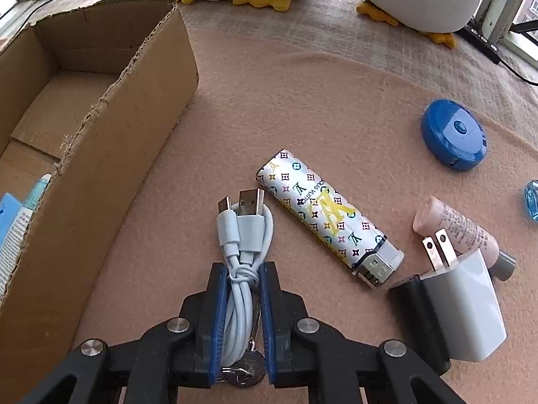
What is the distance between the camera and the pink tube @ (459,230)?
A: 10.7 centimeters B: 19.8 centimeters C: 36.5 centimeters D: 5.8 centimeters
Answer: A
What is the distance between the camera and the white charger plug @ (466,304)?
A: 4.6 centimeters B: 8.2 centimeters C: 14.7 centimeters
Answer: B
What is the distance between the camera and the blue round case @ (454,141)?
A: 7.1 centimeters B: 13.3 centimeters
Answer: B
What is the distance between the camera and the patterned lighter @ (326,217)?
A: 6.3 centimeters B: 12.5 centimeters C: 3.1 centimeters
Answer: B
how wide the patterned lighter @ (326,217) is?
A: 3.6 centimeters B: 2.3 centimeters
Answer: B
